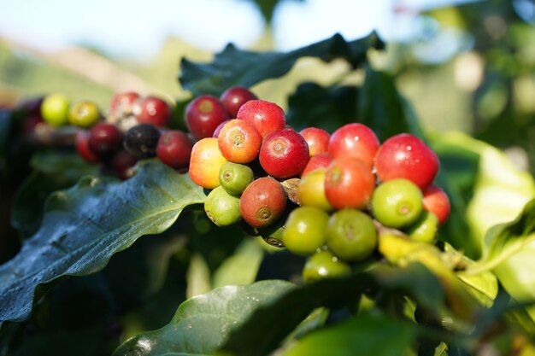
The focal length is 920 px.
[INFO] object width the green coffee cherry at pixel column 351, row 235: 0.5 inches
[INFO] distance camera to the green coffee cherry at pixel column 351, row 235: 7.9 inches
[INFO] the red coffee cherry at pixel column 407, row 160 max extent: 0.6 inches
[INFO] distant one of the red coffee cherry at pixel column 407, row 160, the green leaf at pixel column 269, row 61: the green leaf
